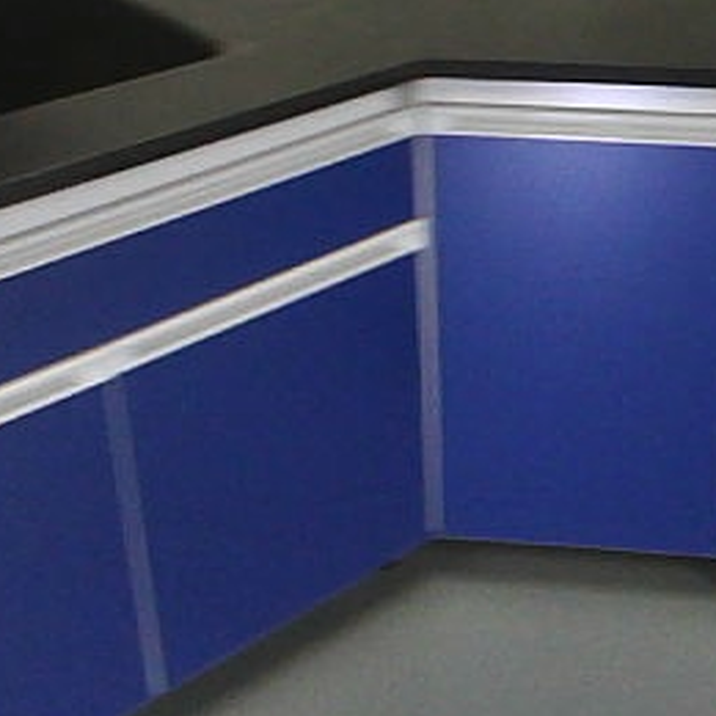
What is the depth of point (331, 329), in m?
1.537
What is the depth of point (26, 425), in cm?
131.4
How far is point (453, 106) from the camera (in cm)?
149.5
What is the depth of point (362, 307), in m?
1.563
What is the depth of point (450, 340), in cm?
162.1
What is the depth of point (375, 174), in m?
1.510
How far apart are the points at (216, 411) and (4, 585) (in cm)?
26.7
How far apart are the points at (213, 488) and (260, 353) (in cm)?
16.3
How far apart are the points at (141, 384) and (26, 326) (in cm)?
14.9
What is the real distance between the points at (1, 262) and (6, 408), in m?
0.151
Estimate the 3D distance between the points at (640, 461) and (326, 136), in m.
0.579
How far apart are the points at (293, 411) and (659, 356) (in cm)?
43.2
